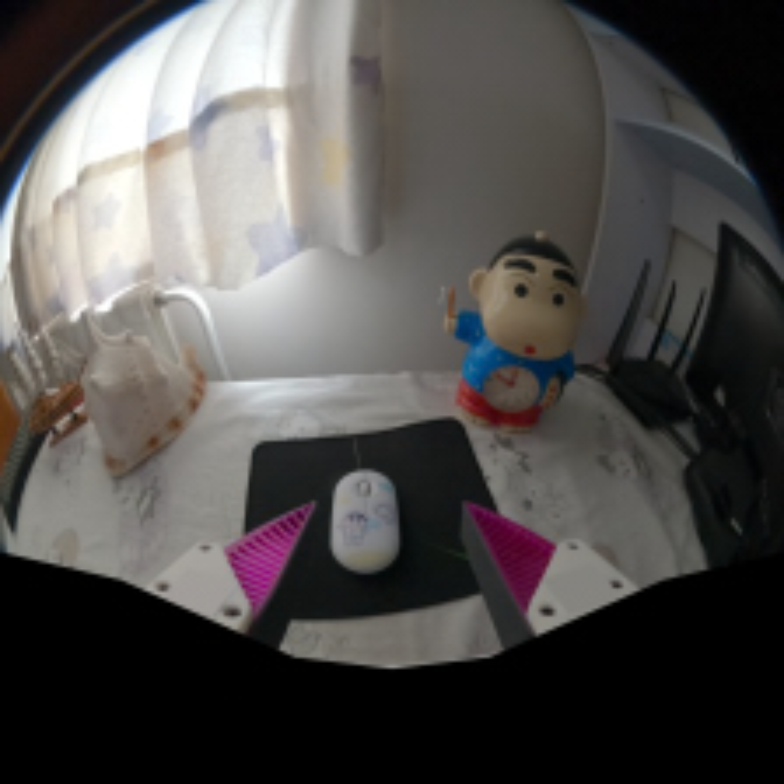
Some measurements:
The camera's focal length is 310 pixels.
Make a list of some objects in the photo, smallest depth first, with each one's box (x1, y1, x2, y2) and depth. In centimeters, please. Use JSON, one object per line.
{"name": "white computer mouse", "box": [329, 469, 399, 574], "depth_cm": 25.5}
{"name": "cartoon boy figurine clock", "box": [444, 231, 584, 430], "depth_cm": 25.8}
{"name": "black mouse pad", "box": [245, 420, 494, 648], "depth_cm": 31.6}

